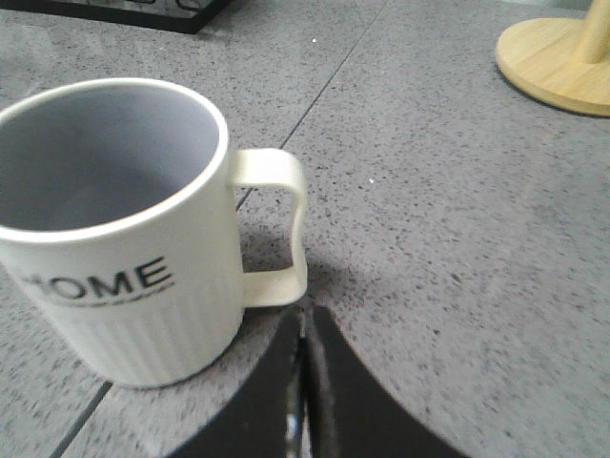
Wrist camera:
Checking: how far is the surface at [121, 315] from my camera right now? (Unit: millimetres) No need to be exact. Just the number.
Answer: 149
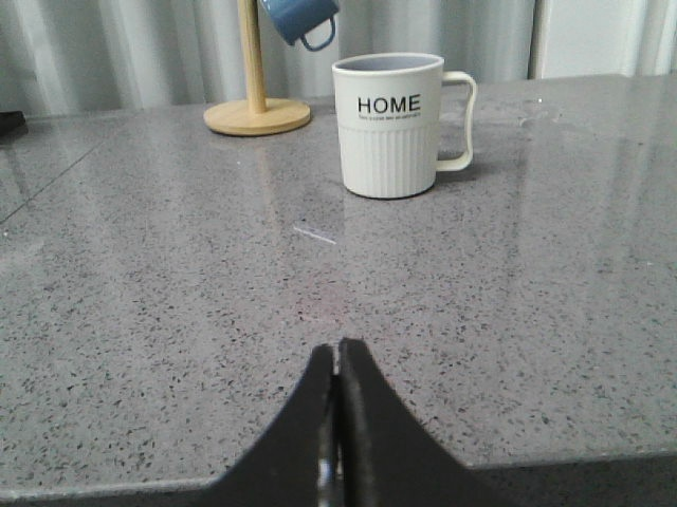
Checking: how far is the surface at [486, 60] from my camera right now? (Unit: millimetres) No need to be exact. Just the number.
Answer: 759
